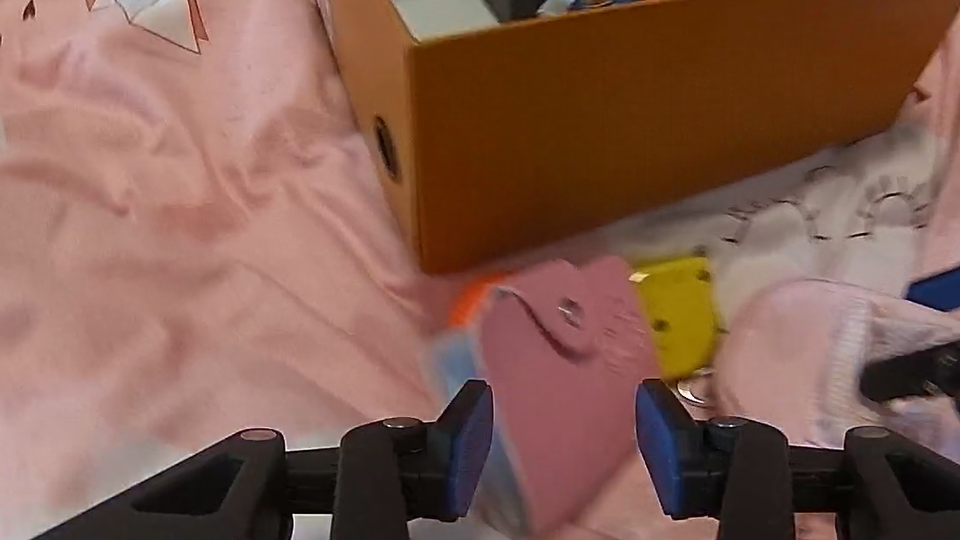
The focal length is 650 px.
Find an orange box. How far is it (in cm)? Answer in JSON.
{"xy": [529, 132], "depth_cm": 19.5}
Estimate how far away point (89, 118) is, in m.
0.232
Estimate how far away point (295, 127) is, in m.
0.265
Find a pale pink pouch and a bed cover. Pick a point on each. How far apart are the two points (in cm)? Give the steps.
Pale pink pouch: at (563, 349), depth ≈ 19.1 cm
Bed cover: at (132, 242), depth ≈ 18.2 cm
Offset in the image plane ≈ 14.7 cm
Depth offset = 19.1 − 18.2 = 0.9 cm
Distance = √(offset in the image plane² + depth offset²) = √(14.7² + 0.9²) = 14.7 cm
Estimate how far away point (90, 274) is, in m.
0.163
